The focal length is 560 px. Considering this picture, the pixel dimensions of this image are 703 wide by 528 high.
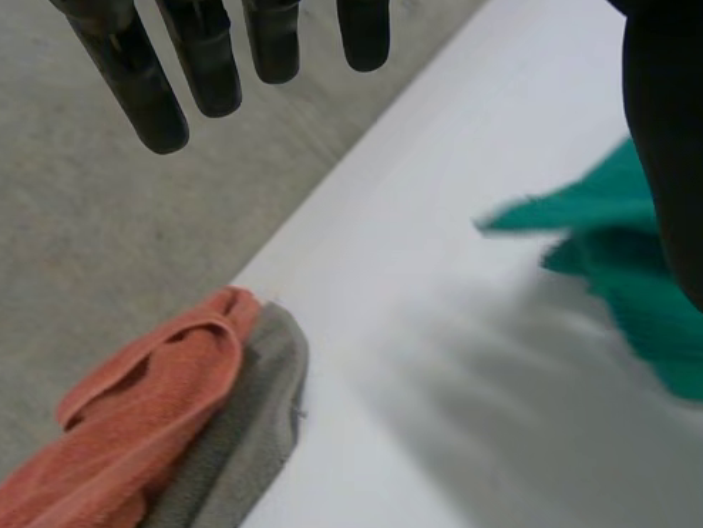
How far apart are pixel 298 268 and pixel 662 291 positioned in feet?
1.213

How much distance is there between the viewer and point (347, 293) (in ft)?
1.360

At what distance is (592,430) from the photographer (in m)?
0.196

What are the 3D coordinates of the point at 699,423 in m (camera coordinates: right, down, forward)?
(0.110, 0.050, 0.170)

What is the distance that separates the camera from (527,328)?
0.837 ft

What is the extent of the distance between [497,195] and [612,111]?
0.083 m

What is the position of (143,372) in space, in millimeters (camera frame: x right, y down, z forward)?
(-149, 78, 406)

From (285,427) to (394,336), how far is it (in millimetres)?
82

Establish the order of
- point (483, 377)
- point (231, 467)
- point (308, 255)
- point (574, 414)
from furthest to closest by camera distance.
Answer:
point (308, 255)
point (231, 467)
point (483, 377)
point (574, 414)

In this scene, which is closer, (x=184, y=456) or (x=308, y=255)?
(x=184, y=456)

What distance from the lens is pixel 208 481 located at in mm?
322

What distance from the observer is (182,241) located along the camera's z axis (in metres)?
0.665

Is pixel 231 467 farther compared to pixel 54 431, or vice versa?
pixel 54 431

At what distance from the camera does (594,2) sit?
45.5 cm

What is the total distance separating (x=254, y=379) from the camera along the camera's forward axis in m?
0.378

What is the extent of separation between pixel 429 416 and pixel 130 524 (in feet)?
0.550

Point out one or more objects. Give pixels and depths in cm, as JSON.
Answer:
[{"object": "grey cloth", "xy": [229, 476], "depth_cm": 32.0}]

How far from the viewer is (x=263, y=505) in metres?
0.308
